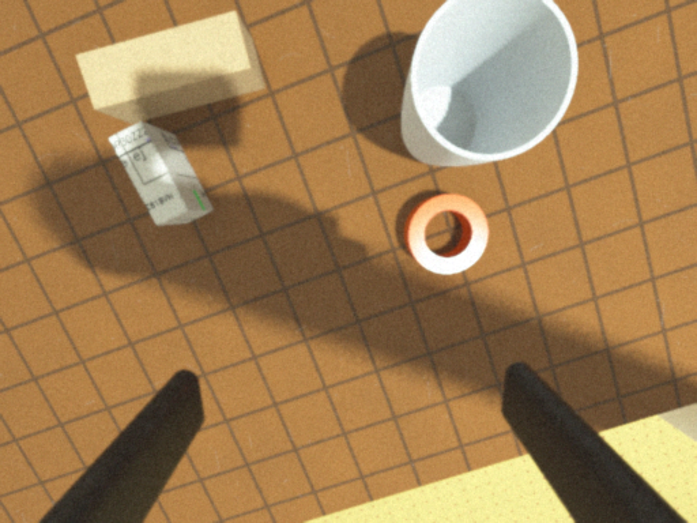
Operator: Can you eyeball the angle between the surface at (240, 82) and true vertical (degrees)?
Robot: 0
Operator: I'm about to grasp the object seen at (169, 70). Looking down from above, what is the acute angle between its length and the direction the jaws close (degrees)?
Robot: 12
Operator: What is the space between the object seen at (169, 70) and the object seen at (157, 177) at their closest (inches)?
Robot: 0.5
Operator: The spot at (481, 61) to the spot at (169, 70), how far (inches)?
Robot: 6.9
